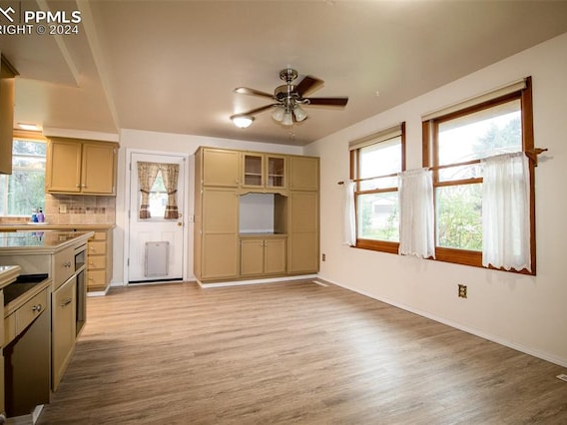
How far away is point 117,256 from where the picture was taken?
4570 mm

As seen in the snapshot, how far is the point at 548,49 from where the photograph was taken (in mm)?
2384

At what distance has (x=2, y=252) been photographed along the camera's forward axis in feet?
4.61

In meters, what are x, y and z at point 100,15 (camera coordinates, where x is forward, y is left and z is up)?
(1.99, 1.28, 1.38)

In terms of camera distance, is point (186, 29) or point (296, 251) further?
point (296, 251)

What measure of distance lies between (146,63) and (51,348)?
2.38 m

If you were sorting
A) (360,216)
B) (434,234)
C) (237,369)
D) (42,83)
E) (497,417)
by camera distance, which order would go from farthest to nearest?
(360,216)
(434,234)
(42,83)
(237,369)
(497,417)

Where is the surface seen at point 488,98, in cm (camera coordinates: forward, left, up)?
(275, -191, 106)

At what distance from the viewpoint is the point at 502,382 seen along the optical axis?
2021 mm

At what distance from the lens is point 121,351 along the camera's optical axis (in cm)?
236

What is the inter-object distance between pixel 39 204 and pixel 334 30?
4.76 meters

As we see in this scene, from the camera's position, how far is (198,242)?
4.64 m

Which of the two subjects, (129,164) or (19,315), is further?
(129,164)

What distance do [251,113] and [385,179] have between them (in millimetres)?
2058

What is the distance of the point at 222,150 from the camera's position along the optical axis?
455 cm

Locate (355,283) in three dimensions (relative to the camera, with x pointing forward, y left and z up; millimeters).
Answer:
(4380, -1082, -1073)

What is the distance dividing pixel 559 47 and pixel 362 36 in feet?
5.04

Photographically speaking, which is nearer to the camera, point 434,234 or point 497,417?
point 497,417

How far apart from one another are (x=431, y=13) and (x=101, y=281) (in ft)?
15.3

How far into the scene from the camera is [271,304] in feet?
12.0

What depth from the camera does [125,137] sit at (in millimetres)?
4655

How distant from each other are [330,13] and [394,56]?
34.2 inches

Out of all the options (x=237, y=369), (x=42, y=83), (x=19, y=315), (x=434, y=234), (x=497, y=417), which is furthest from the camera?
(x=434, y=234)
